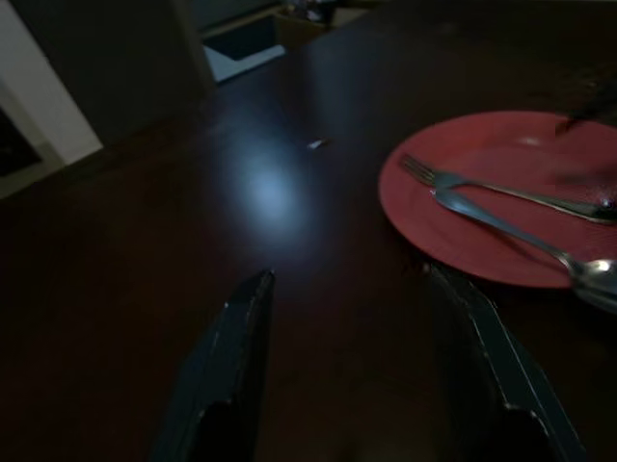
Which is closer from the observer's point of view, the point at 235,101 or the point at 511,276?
the point at 511,276

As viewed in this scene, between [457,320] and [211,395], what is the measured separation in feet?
0.170

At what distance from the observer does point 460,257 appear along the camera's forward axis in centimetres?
26.1

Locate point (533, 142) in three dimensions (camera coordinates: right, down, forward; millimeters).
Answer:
(184, -74, 339)

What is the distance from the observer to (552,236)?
0.270 meters

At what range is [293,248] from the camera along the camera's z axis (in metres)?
0.314

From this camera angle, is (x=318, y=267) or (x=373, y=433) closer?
(x=373, y=433)

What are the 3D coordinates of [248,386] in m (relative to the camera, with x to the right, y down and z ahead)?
(-0.013, 0.029, 0.075)

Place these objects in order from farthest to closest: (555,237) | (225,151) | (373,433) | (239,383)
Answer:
(225,151) → (555,237) → (373,433) → (239,383)

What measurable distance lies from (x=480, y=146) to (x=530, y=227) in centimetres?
10.2

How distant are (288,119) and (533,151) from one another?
271 millimetres

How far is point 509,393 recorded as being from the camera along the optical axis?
0.221 feet

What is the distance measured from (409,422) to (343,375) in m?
0.042

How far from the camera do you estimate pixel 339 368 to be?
232 millimetres

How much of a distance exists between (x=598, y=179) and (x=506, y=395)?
29.9cm

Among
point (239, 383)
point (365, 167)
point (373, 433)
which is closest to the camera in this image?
point (239, 383)

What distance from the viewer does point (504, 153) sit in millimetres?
341

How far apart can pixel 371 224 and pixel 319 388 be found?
135 mm

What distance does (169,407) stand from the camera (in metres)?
0.068

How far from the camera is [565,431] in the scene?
2.54 inches

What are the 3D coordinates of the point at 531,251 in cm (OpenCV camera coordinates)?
(14.2, 1.4, 26.5)

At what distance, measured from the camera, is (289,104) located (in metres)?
0.516

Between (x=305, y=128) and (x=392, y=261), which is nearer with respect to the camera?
(x=392, y=261)
